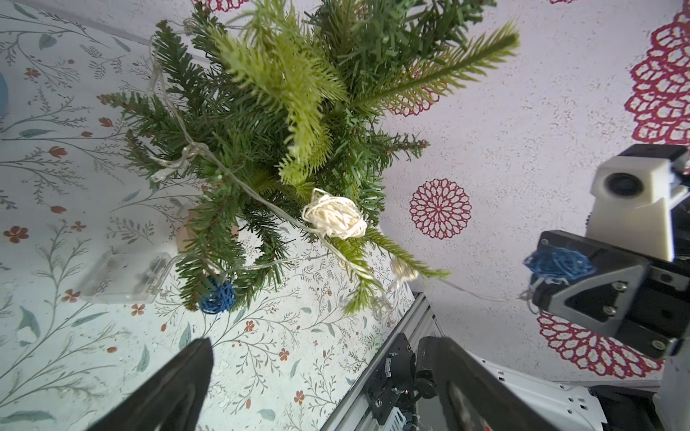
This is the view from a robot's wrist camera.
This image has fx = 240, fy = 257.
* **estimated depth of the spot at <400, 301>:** 672 millimetres.
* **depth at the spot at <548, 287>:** 178 millimetres.
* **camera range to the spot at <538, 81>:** 548 millimetres.
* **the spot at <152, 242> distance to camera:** 327 millimetres.
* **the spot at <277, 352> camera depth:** 380 millimetres.
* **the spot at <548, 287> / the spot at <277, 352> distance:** 351 millimetres.
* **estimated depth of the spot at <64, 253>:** 267 millimetres.
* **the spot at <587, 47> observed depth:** 495 millimetres.
